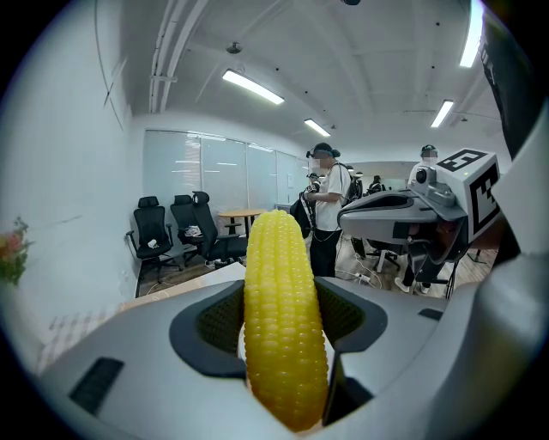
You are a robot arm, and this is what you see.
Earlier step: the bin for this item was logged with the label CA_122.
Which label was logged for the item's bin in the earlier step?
The bin was logged with the label CA_122.
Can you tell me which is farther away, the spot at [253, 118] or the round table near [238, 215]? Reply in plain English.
Of the spot at [253, 118] and the round table near [238, 215], the more remote from the camera is the spot at [253, 118].
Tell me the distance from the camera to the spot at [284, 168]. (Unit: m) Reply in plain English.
Looking through the camera, the spot at [284, 168] is about 3.96 m away.
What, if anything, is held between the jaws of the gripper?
The gripper is holding a yellow ear of corn.
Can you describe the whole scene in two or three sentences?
A fisheye view shows a gripper holding a yellow ear of corn in a bright, white-walled office. Behind it are black office chairs, a round wooden table and frosted glass panels, with people standing further back. On the right is another gripper-like device with a black-and-white marker on it.
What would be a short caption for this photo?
Robot gripper holding corn in an office
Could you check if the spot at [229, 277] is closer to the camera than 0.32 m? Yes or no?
no
